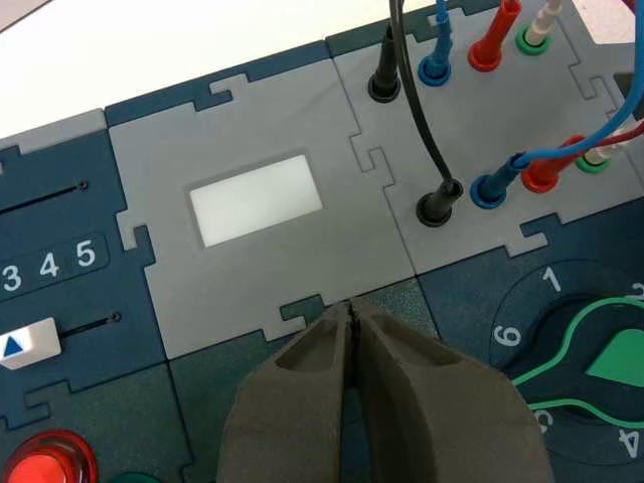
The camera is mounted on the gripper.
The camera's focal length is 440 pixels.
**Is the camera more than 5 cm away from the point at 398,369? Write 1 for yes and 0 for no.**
1

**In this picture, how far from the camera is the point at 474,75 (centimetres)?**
18.3 cm

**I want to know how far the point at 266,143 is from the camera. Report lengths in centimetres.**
17.8 cm

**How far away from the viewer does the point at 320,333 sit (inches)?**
4.3 in

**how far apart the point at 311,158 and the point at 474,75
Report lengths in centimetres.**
7.8 cm

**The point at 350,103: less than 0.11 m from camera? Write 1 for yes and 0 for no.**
0

